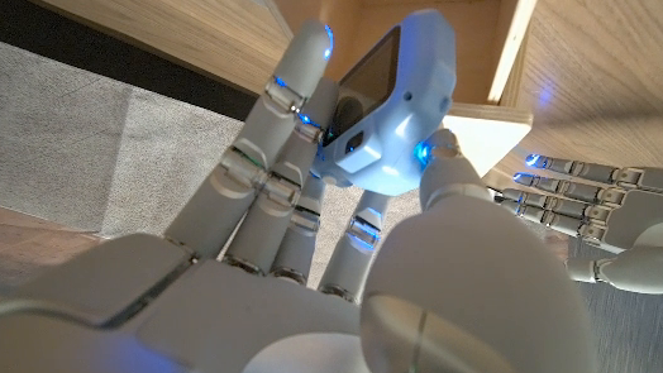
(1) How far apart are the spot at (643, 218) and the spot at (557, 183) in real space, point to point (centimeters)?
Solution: About 9.0 cm.
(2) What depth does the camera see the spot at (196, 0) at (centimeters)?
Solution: It's about 31.4 cm away.
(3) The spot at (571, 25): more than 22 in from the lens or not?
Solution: no
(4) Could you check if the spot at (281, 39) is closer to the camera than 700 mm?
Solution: yes
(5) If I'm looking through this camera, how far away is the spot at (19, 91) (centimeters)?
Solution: About 36.2 cm.
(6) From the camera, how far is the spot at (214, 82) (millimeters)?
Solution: 498 mm or so.
